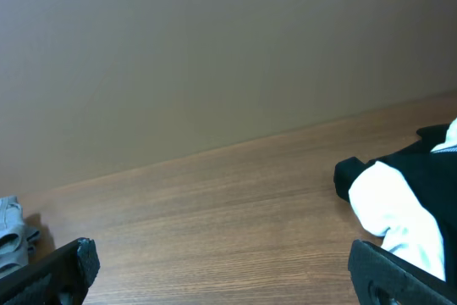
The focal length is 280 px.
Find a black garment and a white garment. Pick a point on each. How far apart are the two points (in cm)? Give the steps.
Black garment: pixel (450, 178), depth ≈ 31.0 cm
White garment: pixel (393, 217), depth ≈ 27.5 cm
Gap in the image plane ≈ 9.4 cm
Depth gap = 31.0 − 27.5 = 3.5 cm
Distance = √(gap in the image plane² + depth gap²) = √(9.4² + 3.5²) = 10.0 cm
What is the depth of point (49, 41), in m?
0.565
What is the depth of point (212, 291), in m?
0.306
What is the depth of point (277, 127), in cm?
61.1
